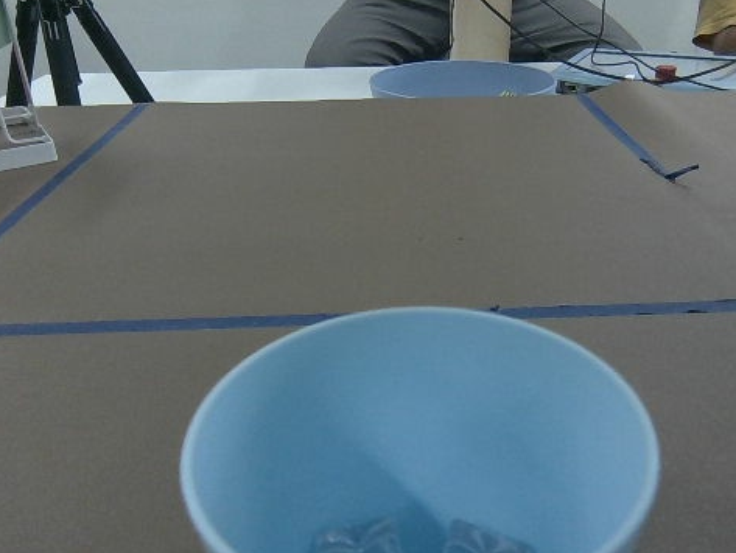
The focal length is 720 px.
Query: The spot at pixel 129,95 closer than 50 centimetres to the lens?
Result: No.
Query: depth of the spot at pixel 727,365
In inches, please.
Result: The spot at pixel 727,365 appears at a camera distance of 10.8 inches.
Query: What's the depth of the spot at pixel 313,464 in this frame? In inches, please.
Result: Along the camera's viewing axis, the spot at pixel 313,464 is 6.0 inches out.
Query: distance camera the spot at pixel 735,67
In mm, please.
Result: The distance between the lens and the spot at pixel 735,67 is 1084 millimetres.
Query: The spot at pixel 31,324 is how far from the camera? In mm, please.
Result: The spot at pixel 31,324 sits 328 millimetres from the camera.
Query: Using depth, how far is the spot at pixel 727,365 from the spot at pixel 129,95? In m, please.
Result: The spot at pixel 727,365 and the spot at pixel 129,95 are 0.797 metres apart.
